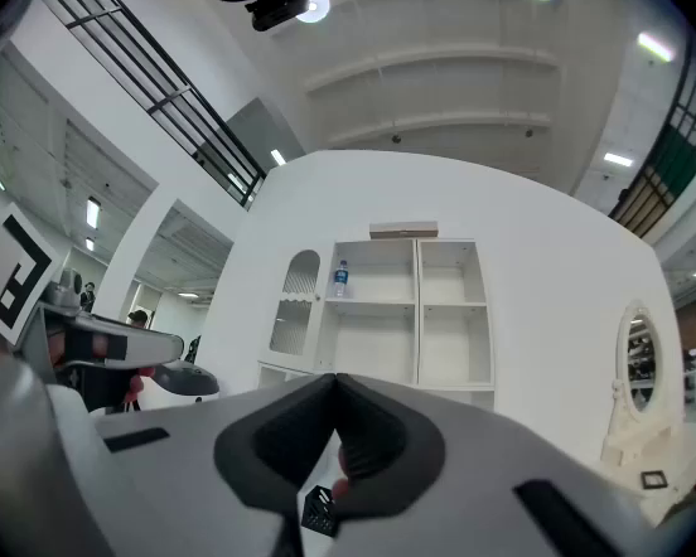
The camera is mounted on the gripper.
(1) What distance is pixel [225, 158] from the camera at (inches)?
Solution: 82.0
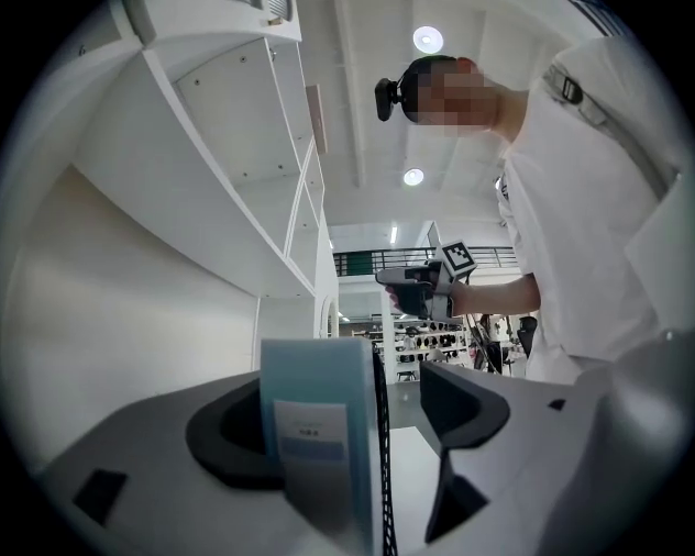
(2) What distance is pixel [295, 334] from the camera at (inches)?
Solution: 22.9
